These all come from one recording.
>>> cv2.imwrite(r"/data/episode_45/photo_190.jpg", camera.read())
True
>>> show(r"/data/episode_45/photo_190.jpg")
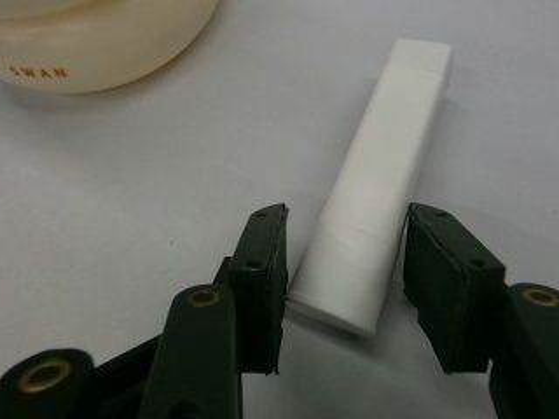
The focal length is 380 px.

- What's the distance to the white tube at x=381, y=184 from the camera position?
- ~0.10 m
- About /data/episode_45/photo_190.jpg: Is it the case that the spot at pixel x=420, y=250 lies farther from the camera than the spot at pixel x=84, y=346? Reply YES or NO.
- NO
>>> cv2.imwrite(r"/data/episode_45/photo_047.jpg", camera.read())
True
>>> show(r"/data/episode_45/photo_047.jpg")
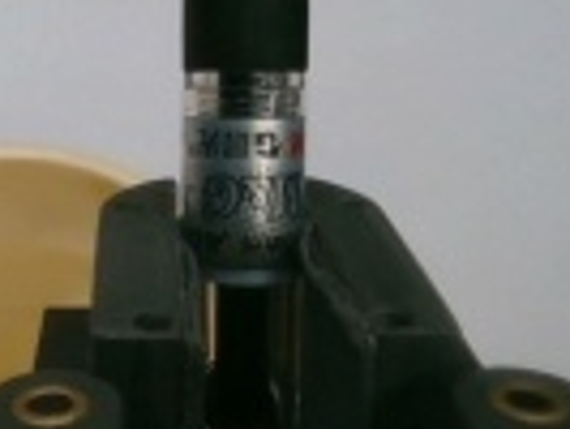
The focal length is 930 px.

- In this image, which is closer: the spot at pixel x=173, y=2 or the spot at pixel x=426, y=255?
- the spot at pixel x=426, y=255
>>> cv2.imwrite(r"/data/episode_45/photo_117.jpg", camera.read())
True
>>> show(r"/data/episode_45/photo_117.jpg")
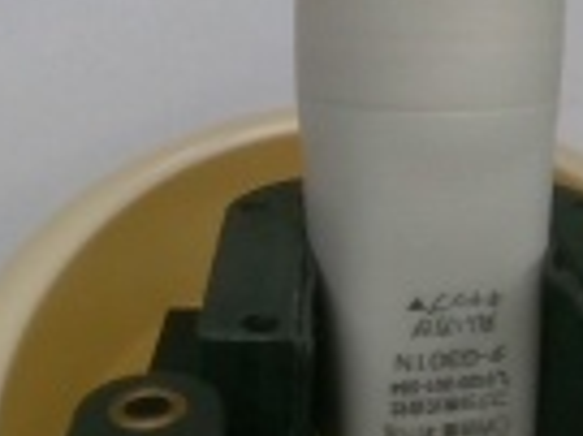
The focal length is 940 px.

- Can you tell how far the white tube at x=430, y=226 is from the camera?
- ~0.08 m
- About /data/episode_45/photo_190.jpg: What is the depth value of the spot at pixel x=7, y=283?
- ~0.12 m
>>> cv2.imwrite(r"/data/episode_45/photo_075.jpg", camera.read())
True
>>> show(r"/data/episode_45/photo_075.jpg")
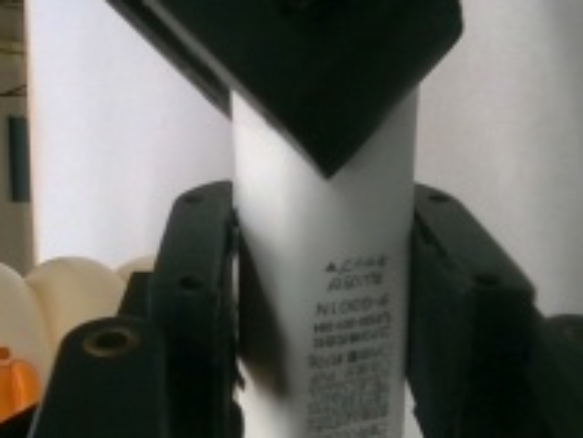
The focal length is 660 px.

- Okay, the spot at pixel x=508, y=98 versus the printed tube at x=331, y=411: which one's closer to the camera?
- the printed tube at x=331, y=411
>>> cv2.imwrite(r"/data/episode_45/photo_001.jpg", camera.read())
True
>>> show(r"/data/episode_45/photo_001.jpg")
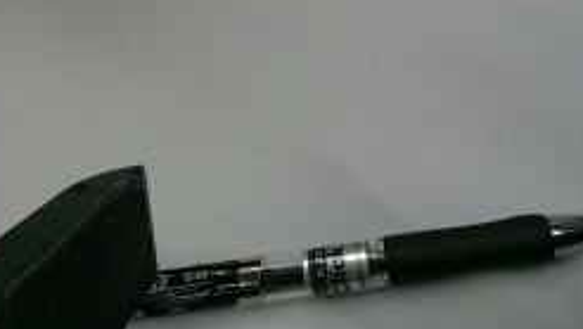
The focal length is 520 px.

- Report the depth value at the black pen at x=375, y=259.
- ~0.12 m
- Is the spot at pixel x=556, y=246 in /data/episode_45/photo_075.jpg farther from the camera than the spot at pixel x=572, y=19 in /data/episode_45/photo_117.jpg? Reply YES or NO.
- NO
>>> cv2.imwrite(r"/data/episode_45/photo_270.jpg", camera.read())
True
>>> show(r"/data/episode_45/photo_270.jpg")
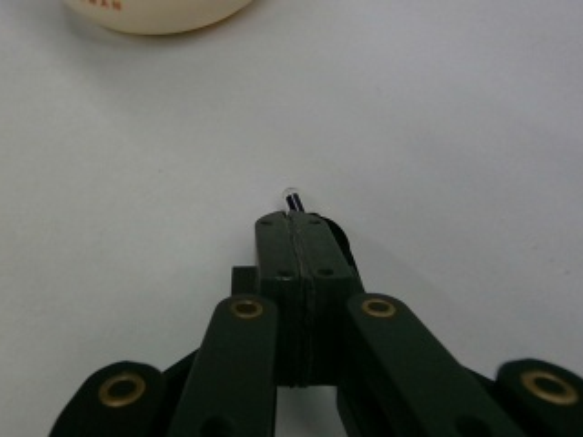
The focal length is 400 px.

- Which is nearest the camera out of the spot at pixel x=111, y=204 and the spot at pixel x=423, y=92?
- the spot at pixel x=111, y=204
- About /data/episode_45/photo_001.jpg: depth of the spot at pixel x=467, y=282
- ~0.12 m
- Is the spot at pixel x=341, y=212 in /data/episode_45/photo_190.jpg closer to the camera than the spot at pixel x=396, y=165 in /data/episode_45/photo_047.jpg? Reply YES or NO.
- YES
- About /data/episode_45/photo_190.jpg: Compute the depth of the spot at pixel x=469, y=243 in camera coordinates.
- ~0.07 m
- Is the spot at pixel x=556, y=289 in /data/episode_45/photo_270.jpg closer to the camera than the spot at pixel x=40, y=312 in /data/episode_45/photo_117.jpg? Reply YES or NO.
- NO
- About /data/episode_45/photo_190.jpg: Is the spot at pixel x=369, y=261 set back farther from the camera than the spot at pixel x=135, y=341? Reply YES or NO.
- NO
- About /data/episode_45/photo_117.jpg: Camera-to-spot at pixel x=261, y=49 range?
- ~0.27 m
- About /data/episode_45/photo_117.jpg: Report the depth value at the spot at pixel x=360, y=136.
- ~0.08 m
